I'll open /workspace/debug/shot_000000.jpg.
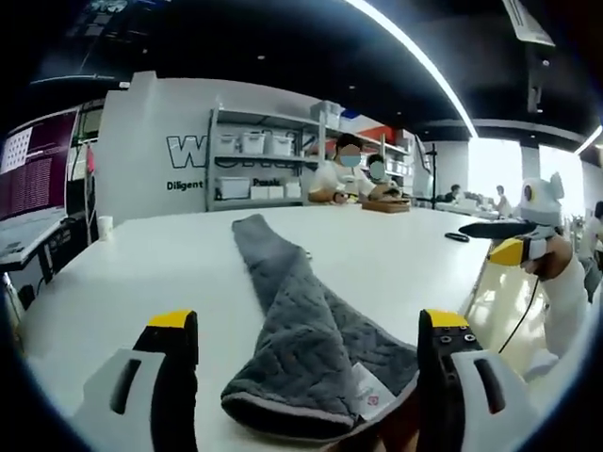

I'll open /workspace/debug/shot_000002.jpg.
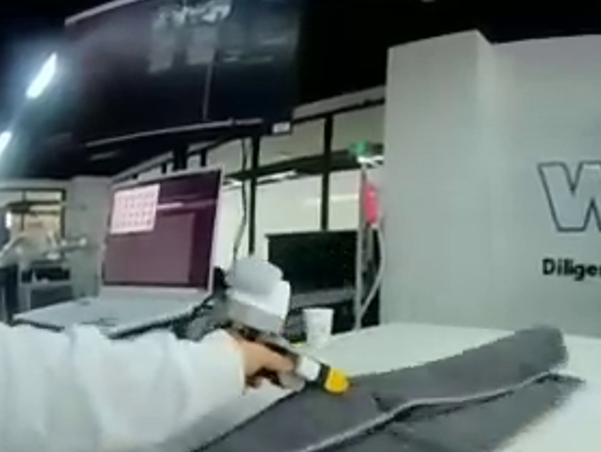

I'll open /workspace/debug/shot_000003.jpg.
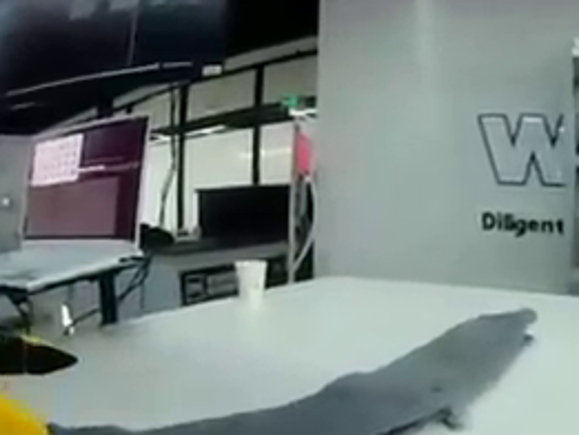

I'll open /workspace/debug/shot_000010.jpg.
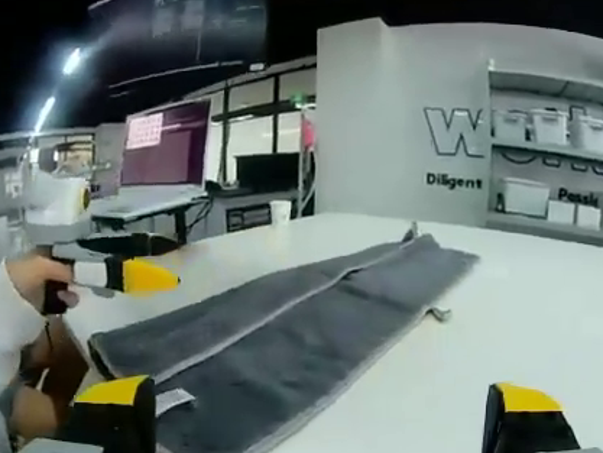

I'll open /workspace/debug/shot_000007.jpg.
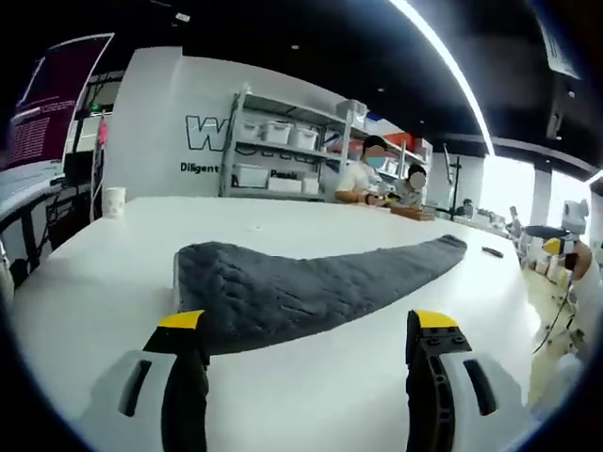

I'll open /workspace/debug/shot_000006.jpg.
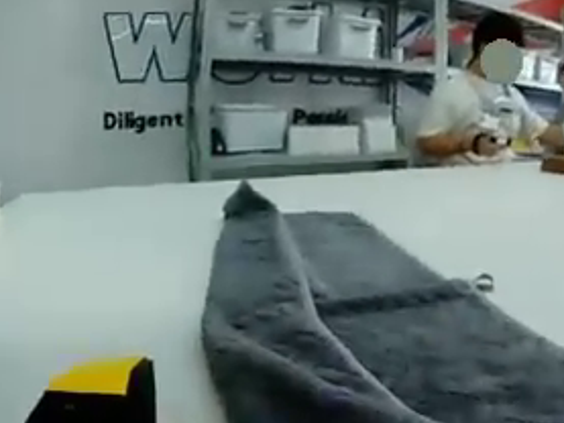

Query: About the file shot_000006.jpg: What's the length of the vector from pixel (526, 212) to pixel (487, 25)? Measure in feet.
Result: 4.0 feet.
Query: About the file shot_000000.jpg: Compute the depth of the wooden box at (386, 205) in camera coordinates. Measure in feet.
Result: 4.2 feet.
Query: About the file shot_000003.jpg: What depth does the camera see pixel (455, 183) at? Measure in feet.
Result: 9.4 feet.
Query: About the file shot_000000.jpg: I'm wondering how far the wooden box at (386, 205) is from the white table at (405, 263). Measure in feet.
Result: 3.1 feet.
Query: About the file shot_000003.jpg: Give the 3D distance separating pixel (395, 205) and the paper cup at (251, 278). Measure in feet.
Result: 7.2 feet.
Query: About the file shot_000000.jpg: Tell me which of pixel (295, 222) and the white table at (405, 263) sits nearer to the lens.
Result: The white table at (405, 263).
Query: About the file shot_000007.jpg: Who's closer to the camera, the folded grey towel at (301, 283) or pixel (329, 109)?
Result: The folded grey towel at (301, 283).
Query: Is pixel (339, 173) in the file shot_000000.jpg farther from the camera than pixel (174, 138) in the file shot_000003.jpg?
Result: No.
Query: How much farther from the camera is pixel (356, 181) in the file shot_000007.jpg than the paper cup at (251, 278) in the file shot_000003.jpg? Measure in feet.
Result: 1.9 feet.
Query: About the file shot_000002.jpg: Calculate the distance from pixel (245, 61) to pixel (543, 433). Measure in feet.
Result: 2.5 feet.
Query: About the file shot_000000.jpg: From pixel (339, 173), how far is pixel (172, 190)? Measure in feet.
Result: 7.1 feet.
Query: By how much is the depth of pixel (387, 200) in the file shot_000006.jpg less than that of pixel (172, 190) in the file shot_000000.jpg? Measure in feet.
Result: 4.6 feet.
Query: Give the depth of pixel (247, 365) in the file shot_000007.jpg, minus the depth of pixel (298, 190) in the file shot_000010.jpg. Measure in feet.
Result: -9.7 feet.
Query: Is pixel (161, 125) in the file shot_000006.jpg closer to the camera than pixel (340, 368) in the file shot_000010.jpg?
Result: No.
